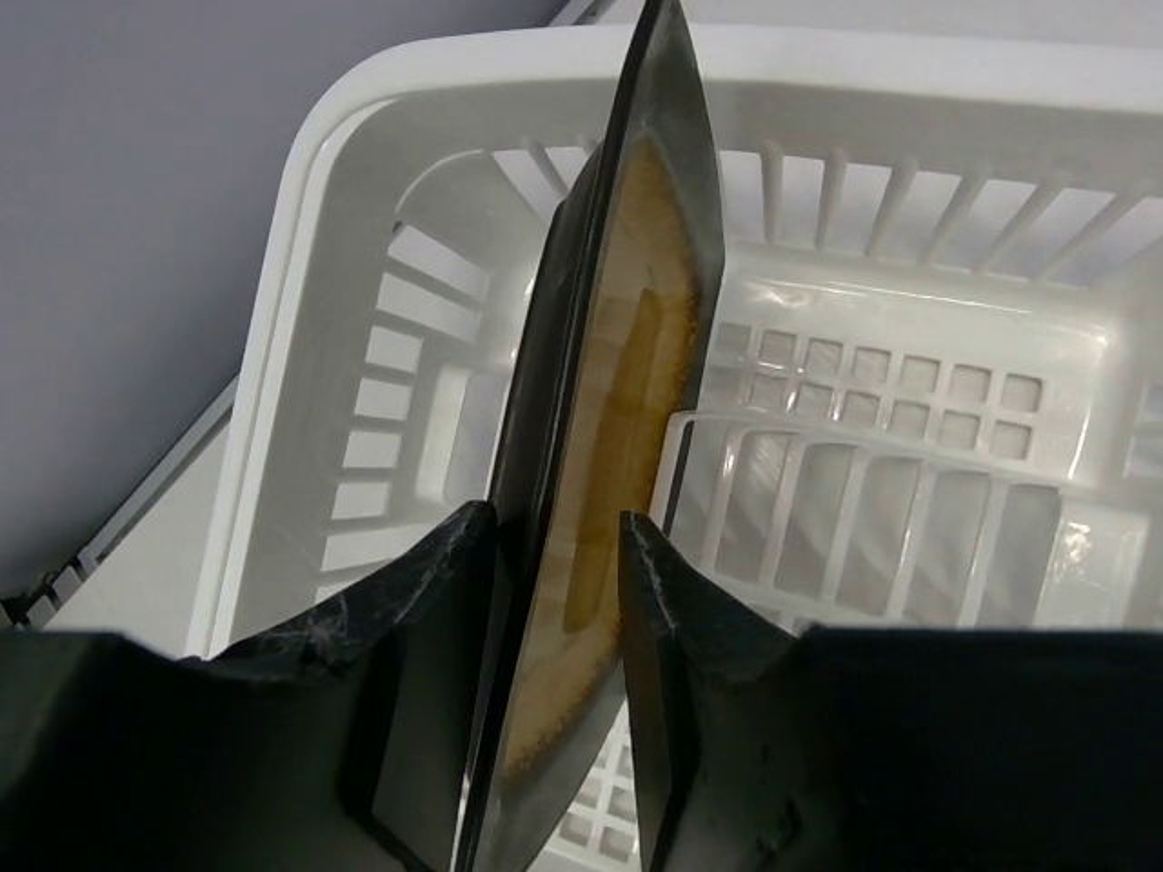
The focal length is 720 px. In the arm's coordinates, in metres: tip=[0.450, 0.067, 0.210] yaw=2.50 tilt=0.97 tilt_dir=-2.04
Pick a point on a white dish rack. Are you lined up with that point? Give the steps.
White dish rack: pixel (927, 426)
Going straight down, the gripper lands at: (552, 522)
Error right in the picture ≈ 0.112 m
Error up in the picture ≈ 0.035 m
Picture right, in the arm's axes = (cos(yaw), sin(yaw)) = (cos(2.50), sin(2.50)) = (-0.801, 0.598)
Picture up, in the arm's axes = (-sin(yaw), cos(yaw)) = (-0.598, -0.801)
Move = error right * picture right + error up * picture up = 0.112 * (-0.801, 0.598) + 0.035 * (-0.598, -0.801) = (-0.111, 0.039) m
Goal = tip + move = (0.450, 0.067) + (-0.111, 0.039) = (0.339, 0.106) m
Distance to move = sqrt((-0.111)^2 + 0.039^2) = 0.118 m
Lined up (within 0.02 m)? 0.118 >= 0.02, so no
